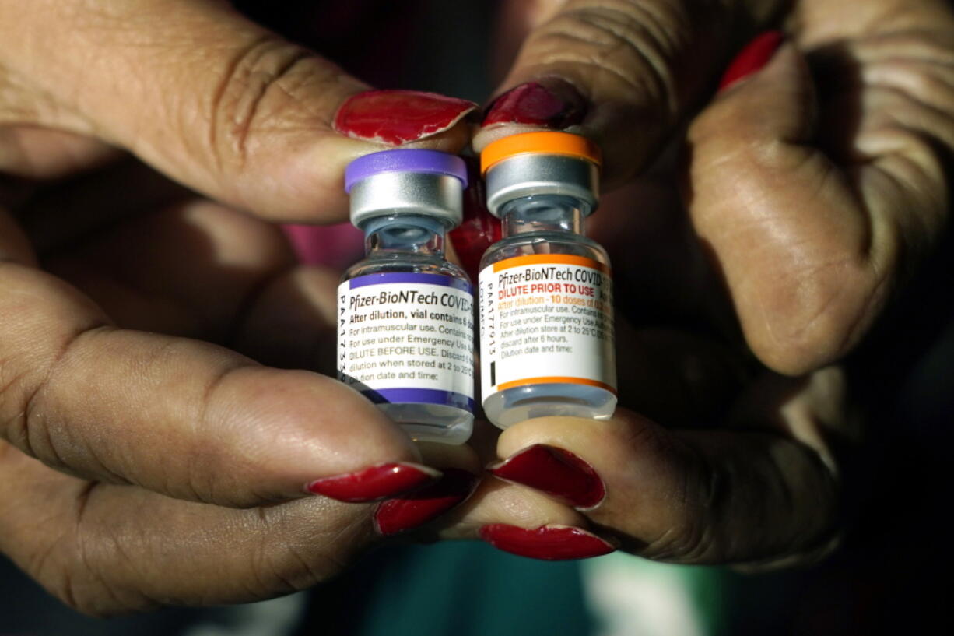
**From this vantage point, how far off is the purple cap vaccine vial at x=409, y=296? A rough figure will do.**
0.18 meters

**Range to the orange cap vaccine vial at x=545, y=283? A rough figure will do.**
0.18 meters

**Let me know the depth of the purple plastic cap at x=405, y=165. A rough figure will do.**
0.18 meters

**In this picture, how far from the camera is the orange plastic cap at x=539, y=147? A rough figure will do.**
0.18 meters

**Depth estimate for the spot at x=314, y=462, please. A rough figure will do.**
0.17 meters

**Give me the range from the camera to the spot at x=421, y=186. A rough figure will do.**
0.18 meters

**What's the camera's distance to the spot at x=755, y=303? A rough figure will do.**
0.21 meters

